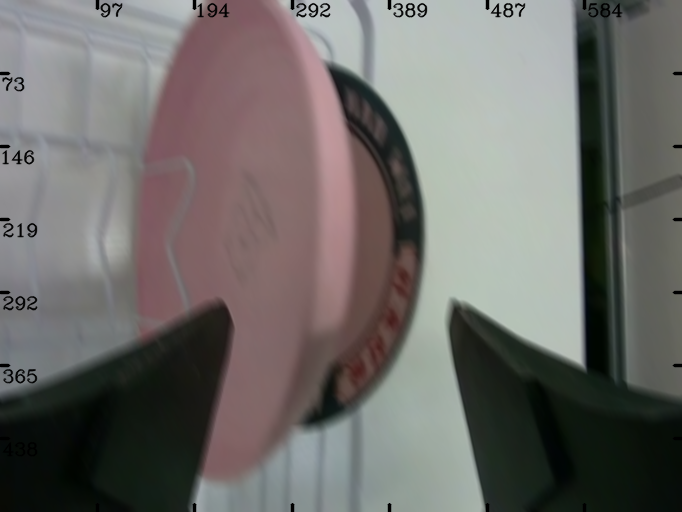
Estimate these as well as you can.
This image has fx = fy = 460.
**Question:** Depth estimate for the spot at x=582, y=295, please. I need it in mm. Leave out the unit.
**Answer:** 529

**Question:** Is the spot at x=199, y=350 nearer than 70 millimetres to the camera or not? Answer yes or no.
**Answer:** no

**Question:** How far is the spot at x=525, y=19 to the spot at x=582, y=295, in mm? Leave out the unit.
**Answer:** 312

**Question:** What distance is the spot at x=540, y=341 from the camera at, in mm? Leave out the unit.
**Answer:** 487

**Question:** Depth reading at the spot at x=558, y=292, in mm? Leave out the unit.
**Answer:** 504

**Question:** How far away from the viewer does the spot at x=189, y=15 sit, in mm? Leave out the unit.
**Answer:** 302

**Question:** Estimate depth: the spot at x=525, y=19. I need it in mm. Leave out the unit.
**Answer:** 478

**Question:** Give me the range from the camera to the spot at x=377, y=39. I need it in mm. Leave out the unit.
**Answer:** 378

